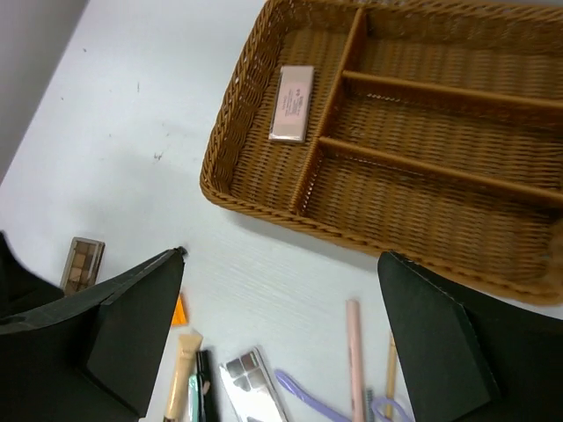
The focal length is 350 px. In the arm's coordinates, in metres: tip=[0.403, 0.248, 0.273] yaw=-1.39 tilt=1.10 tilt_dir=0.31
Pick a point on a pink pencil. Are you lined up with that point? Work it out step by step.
Pink pencil: at (353, 305)
Going straight down, the gripper lands at: (341, 277)
Gap right in the picture ≈ 0.012 m
Gap up in the picture ≈ -0.032 m
Picture right, in the arm's axes = (cos(yaw), sin(yaw)) = (cos(-1.39), sin(-1.39)) = (0.180, -0.984)
Picture up, in the arm's axes = (-sin(yaw), cos(yaw)) = (0.984, 0.180)
Move = gap right × picture right + gap up × picture up = 0.012 × (0.180, -0.984) + (-0.032) × (0.984, 0.180) = (-0.029, -0.018) m
New position = tip + move = (0.403, 0.248) + (-0.029, -0.018) = (0.374, 0.230) m
Distance to move = √((-0.029)² + (-0.018)²) = 0.034 m
Lined up (within 0.02 m)? 0.034 ≥ 0.02, so no
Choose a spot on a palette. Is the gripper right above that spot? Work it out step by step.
Palette: at (244, 377)
Going straight down, the gripper lands at: (341, 277)
Gap right in the picture ≈ -0.119 m
Gap up in the picture ≈ -0.117 m
Picture right, in the arm's axes = (cos(yaw), sin(yaw)) = (cos(-1.39), sin(-1.39)) = (0.180, -0.984)
Picture up, in the arm's axes = (-sin(yaw), cos(yaw)) = (0.984, 0.180)
Move = gap right × picture right + gap up × picture up = -0.119 × (0.180, -0.984) + (-0.117) × (0.984, 0.180) = (-0.137, 0.096) m
New position = tip + move = (0.403, 0.248) + (-0.137, 0.096) = (0.266, 0.344) m
Distance to move = √((-0.137)² + 0.096²) = 0.167 m
Lined up (within 0.02 m)? 0.167 ≥ 0.02, so no
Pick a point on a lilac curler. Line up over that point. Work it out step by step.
Lilac curler: at (284, 378)
Going straight down, the gripper lands at: (341, 277)
Gap right in the picture ≈ -0.071 m
Gap up in the picture ≈ -0.114 m
Picture right, in the arm's axes = (cos(yaw), sin(yaw)) = (cos(-1.39), sin(-1.39)) = (0.180, -0.984)
Picture up, in the arm's axes = (-sin(yaw), cos(yaw)) = (0.984, 0.180)
Move = gap right × picture right + gap up × picture up = -0.071 × (0.180, -0.984) + (-0.114) × (0.984, 0.180) = (-0.125, 0.049) m
New position = tip + move = (0.403, 0.248) + (-0.125, 0.049) = (0.278, 0.297) m
Distance to move = √((-0.125)² + 0.049²) = 0.134 m
Lined up before the move (within 0.02 m)? 0.134 ≥ 0.02, so no
